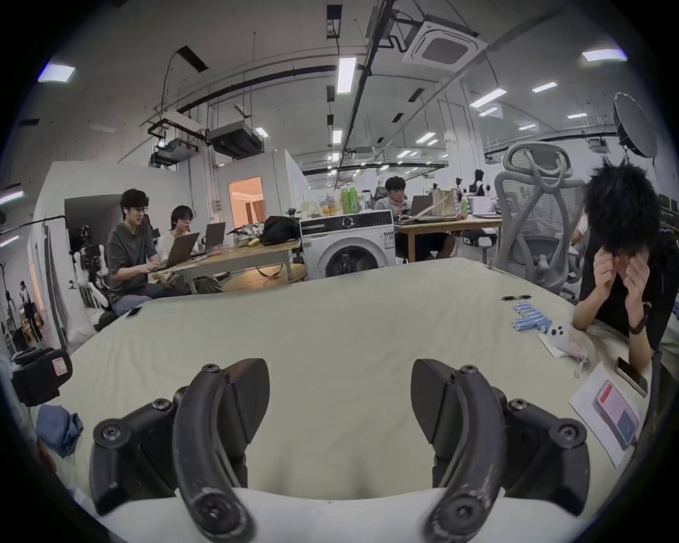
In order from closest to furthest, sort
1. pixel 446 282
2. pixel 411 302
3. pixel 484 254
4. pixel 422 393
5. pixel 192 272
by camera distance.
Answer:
pixel 422 393
pixel 411 302
pixel 446 282
pixel 484 254
pixel 192 272

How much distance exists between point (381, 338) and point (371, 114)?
8535 millimetres

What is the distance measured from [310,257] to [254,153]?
5806mm

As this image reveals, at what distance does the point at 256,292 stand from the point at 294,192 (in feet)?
19.499

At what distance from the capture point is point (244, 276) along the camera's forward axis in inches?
67.36

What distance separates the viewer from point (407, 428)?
0.722 feet

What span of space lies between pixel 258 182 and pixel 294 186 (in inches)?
47.80

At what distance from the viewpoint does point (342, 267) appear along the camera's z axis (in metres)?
1.307

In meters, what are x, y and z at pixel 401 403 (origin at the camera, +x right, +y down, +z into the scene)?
(0.098, 0.210, 0.265)

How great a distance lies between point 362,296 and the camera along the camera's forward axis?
0.694 metres

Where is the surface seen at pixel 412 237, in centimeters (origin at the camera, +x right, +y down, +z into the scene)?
(49.4, -22.9, 128.8)

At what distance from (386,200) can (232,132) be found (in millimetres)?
4366

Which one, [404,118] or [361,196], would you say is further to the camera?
[404,118]

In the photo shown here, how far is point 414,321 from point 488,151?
851.1cm

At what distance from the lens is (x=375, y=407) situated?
267 millimetres

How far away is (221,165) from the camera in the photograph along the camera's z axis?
5.034 metres

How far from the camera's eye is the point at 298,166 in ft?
22.907

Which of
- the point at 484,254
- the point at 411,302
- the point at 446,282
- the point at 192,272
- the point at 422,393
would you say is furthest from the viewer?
the point at 192,272

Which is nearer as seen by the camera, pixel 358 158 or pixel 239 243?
pixel 239 243

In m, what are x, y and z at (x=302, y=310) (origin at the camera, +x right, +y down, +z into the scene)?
(-0.122, 0.127, 0.647)

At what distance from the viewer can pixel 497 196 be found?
697mm

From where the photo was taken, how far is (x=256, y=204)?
5.946 metres

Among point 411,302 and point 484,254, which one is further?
point 484,254
